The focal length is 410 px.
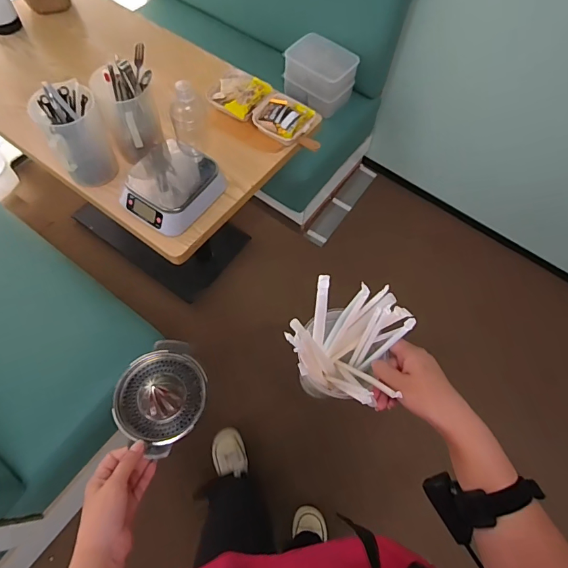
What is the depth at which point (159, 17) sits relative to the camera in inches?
73.07

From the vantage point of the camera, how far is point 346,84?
145.9cm

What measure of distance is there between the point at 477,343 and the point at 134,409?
6.171ft

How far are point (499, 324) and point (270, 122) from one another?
5.095ft

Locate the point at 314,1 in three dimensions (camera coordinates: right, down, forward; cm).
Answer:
(12.3, -115.5, 165.8)

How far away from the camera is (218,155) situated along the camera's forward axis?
1065 mm

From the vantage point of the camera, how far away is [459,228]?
1.845m

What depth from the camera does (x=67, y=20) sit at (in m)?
1.294

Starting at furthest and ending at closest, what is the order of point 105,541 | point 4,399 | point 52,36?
point 52,36 → point 4,399 → point 105,541

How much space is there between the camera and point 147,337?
125.2 centimetres

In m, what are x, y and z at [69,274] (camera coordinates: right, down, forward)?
(-0.623, -0.026, 1.175)

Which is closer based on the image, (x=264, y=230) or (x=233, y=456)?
(x=233, y=456)

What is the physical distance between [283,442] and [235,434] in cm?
18.1

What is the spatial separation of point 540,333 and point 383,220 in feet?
2.971

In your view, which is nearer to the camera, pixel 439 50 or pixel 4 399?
pixel 4 399

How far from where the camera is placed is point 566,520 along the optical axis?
1.918 metres

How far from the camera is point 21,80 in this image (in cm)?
116.1

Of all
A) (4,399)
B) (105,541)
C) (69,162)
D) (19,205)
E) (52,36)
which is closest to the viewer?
(105,541)

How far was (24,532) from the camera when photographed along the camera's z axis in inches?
44.32

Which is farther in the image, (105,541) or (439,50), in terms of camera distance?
(439,50)

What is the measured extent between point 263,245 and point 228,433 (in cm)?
78.7

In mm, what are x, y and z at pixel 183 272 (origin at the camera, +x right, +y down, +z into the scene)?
(-401, -45, 1616)

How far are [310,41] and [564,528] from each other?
2400mm
